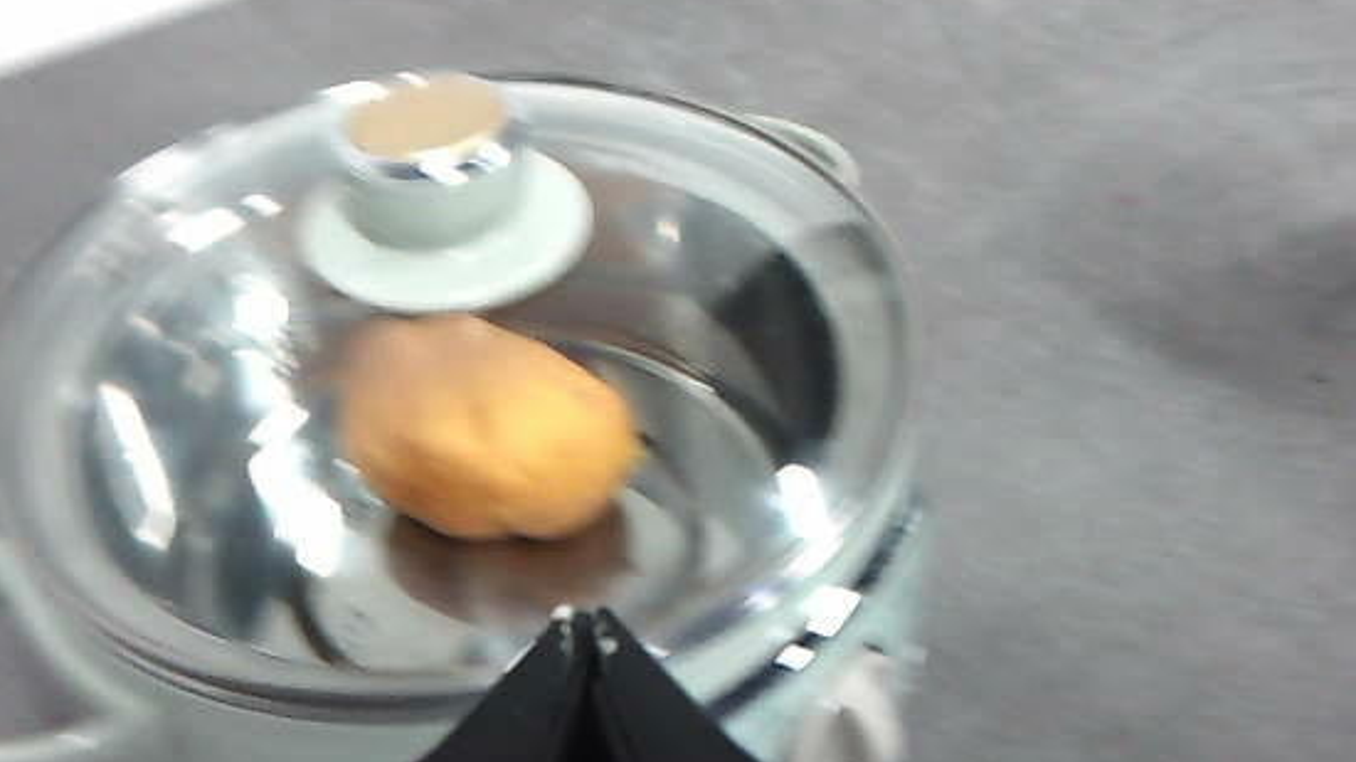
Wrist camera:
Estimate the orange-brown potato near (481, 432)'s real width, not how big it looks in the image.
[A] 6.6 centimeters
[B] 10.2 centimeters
A

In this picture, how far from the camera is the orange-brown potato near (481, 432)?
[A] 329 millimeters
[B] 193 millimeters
A

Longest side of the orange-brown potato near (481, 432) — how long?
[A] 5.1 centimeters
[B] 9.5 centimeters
B

